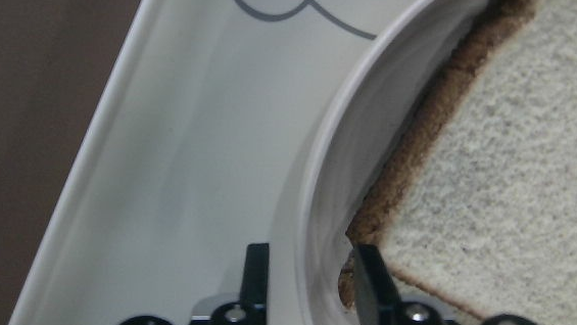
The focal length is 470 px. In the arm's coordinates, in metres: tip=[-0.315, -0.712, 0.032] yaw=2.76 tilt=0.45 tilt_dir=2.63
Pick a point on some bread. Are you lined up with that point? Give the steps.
Bread: pixel (480, 213)
Where the gripper would land: (297, 261)
Offset right in the picture ≈ 0.063 m
Offset up in the picture ≈ 0.015 m
Picture right, in the arm's axes = (cos(yaw), sin(yaw)) = (cos(2.76), sin(2.76)) = (-0.928, 0.372)
Picture up, in the arm's axes = (-sin(yaw), cos(yaw)) = (-0.372, -0.928)
Move = offset right × picture right + offset up × picture up = 0.063 × (-0.928, 0.372) + 0.015 × (-0.372, -0.928) = (-0.064, 0.010) m
Goal = tip + move = (-0.315, -0.712) + (-0.064, 0.010) = (-0.379, -0.702) m
Distance to move = √((-0.064)² + 0.010²) = 0.065 m
Lined up (within 0.02 m)? 0.065 ≥ 0.02, so no
